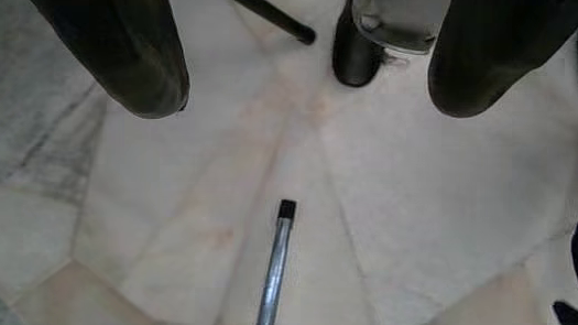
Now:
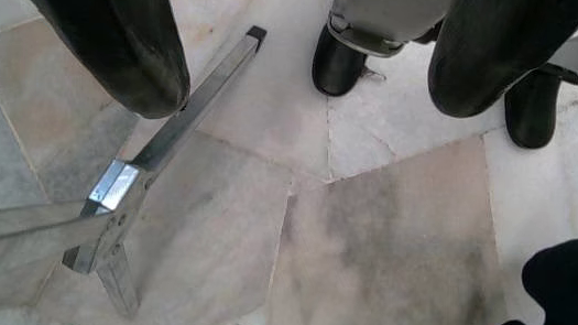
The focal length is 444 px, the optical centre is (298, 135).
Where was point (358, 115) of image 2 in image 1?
[394, 276]
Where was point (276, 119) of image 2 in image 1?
[316, 301]
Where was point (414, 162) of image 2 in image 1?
[461, 307]
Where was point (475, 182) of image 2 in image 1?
[527, 311]
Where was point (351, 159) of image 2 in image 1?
[398, 320]
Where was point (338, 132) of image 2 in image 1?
[379, 298]
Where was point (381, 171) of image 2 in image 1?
out of view
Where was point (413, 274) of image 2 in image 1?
out of view
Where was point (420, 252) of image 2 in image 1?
out of view
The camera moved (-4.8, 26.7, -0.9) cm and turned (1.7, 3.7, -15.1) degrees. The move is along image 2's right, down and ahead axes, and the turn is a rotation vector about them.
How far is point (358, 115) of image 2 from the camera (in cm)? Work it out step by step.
In image 1: (394, 276)
Lens distortion: small
Corrected for the turn = (394, 276) rotated by (-1.7, -3.7, 15.1) degrees = (324, 306)
Disparity in y = 306 - 115 = 191 px
Pixels from centre = 306 - 135 = 171 px
Depth = (focal length * move down - pixels from centre * move ahead) / disparity = (444 * 26.7 - 171 * (-0.9)) / 191 = (11854.8 - (-153.9)) / 191 = 12008.7 / 191 = 62.9 cm
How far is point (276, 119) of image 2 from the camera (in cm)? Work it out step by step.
In image 1: (316, 301)
Lens distortion: small
Corrected for the turn = (316, 301) rotated by (-1.7, -3.7, 15.1) degrees = (241, 312)
Disparity in y = 312 - 119 = 193 px
Pixels from centre = 312 - 135 = 177 px
Depth = (focal length * move down - pixels from centre * move ahead) / disparity = (444 * 26.7 - 177 * (-0.9)) / 193 = (11854.8 - (-159.3)) / 193 = 12014.1 / 193 = 62.2 cm
